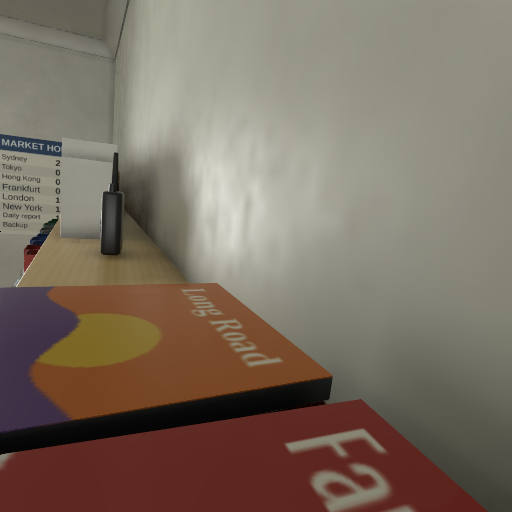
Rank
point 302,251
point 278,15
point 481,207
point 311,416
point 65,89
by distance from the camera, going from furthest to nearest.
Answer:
point 65,89 → point 278,15 → point 302,251 → point 481,207 → point 311,416

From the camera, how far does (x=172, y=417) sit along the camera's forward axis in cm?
10.8

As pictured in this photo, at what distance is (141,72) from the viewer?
1140 mm

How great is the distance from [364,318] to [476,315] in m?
0.065

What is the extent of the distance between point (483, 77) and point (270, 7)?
0.241m

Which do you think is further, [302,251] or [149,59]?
[149,59]

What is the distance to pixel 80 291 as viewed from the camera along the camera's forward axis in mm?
196

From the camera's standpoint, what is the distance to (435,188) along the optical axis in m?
0.163

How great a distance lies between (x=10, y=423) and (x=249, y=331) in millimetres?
96

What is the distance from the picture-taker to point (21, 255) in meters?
2.418

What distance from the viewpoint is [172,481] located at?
0.260ft

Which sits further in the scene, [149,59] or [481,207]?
[149,59]

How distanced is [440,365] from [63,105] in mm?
2741

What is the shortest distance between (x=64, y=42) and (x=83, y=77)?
0.684 ft

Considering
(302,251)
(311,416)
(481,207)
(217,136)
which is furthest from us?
(217,136)

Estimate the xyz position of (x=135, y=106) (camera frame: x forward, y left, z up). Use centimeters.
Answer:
(127.5, 42.2, 52.3)

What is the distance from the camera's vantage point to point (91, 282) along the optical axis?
49.1 cm

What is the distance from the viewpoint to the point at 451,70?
0.514 feet

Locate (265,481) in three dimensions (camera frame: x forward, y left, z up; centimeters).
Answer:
(8.2, -0.2, -5.1)

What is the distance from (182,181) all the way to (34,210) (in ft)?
7.335

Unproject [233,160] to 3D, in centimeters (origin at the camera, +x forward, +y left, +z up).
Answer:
(39.3, 2.4, 10.3)

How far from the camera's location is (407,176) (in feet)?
0.581

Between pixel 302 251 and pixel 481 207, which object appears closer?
pixel 481 207
